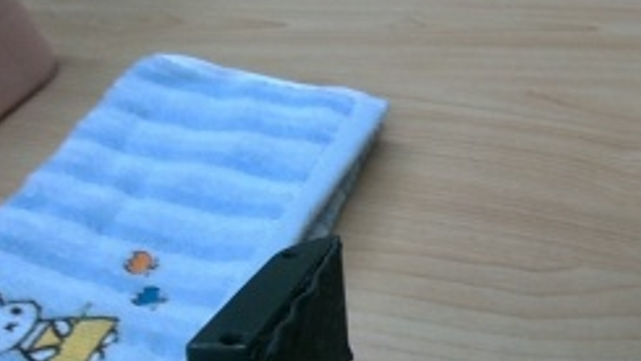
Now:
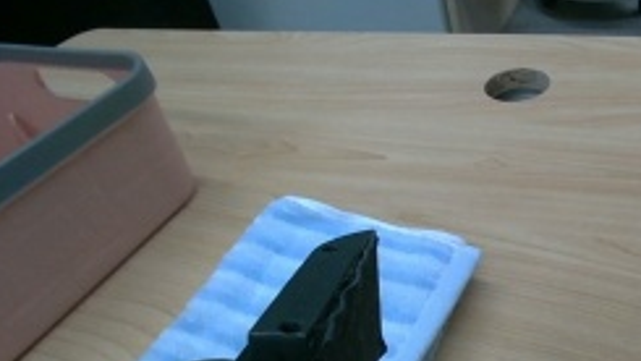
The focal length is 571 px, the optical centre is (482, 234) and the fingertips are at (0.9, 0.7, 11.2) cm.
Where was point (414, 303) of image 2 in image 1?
[305, 158]
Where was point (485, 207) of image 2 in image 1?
[399, 68]
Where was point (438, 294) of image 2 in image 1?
[335, 147]
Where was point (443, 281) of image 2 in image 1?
[342, 134]
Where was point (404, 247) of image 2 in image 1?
[295, 100]
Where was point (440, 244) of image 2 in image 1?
[339, 95]
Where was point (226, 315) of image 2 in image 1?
[76, 188]
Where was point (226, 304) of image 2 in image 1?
[76, 176]
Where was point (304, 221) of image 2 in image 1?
[177, 81]
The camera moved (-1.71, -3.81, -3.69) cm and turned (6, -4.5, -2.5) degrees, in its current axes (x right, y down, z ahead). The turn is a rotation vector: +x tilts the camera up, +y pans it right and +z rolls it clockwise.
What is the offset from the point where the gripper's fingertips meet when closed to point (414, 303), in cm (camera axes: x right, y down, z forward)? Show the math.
Same point in image 1: (305, 158)
Lens distortion: small
Without the rotation = (305, 158) rotated by (-6, 4.5, 2.5) degrees = (357, 213)
Disparity in y = 213 - 303 = -90 px
Pixels from centre = 213 - 234 = -21 px
Depth = (focal length * move down - pixels from centre * move ahead) / disparity = (571 * (-3.81) - (-21) * (-3.69)) / (-90) = (-2175.51 - 77.49) / (-90) = -2253 / (-90) = 25.0 cm
Right of the camera = (x - centre x) * depth / focal length = (414 - 482) * 25.0 / 571 = -3.0 cm
Down from the camera = (y - centre y) * depth / focal length = (303 - 234) * 25.0 / 571 = 3.0 cm
From the fingertips = (right, down, depth) - fingertips = (-3.0, 3.0, 25.0) - (0.9, 0.7, 11.2) = (-3.9, 2.3, 13.8) cm
If I closed now, would that point be between the fingertips? no
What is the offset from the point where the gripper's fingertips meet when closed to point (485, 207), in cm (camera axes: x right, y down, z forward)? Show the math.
Same point in image 1: (399, 68)
Lens distortion: small
Without the rotation = (399, 68) rotated by (-6, 4.5, 2.5) degrees = (452, 130)
Disparity in y = 130 - 207 = -77 px
Pixels from centre = 130 - 234 = -104 px
Depth = (focal length * move down - pixels from centre * move ahead) / disparity = (571 * (-3.81) - (-104) * (-3.69)) / (-77) = (-2175.51 - 383.76) / (-77) = -2559.27 / (-77) = 33.2 cm
Right of the camera = (x - centre x) * depth / focal length = (485 - 482) * 33.2 / 571 = 0.2 cm
Down from the camera = (y - centre y) * depth / focal length = (207 - 234) * 33.2 / 571 = -1.6 cm
From the fingertips = (right, down, depth) - fingertips = (0.2, -1.6, 33.2) - (0.9, 0.7, 11.2) = (-0.7, -2.3, 22.0) cm
If I closed now, would that point be between the fingertips? no
